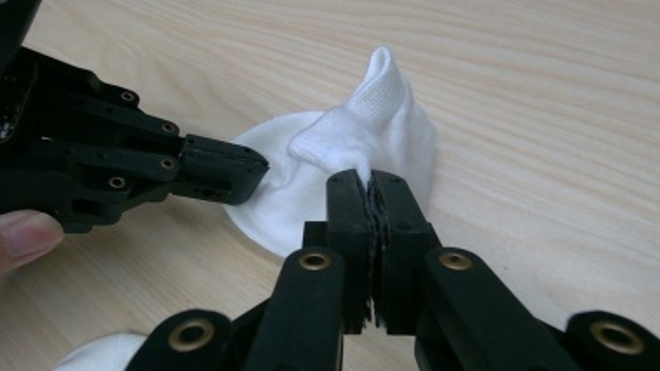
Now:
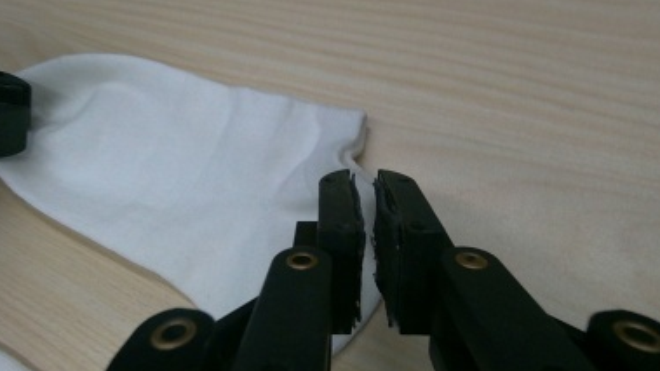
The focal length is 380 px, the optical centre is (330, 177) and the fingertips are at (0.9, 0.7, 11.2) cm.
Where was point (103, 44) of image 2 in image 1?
[272, 95]
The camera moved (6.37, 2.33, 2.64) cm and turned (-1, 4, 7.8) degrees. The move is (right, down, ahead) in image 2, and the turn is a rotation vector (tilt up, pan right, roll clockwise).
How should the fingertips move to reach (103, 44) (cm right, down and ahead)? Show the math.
In image 1: (272, 95)
Lens distortion: small
With the camera's turn undone = (272, 95) rotated by (1, -4, -7.8) degrees = (233, 97)
Parallax in x = 233 - 103 = 130 px
Pixels from centre = 233 - 330 = -97 px
Depth = (focal length × move right - pixels from centre × move ahead) / parallax = (380 × 6.37 - (-97) × 2.64) / 130 = (2420.6 - (-256.08)) / 130 = 2676.68 / 130 = 20.6 cm
Right of the camera = (x - centre x) × depth / focal length = (103 - 330) × 20.6 / 380 = -12.3 cm
Down from the camera = (y - centre y) × depth / focal length = (44 - 177) × 20.6 / 380 = -7.2 cm
From the fingertips = (right, down, depth) - fingertips = (-12.3, -7.2, 20.6) - (0.9, 0.7, 11.2) = (-13.2, -7.9, 9.4) cm
If I closed now, would that point be between the fingertips? no
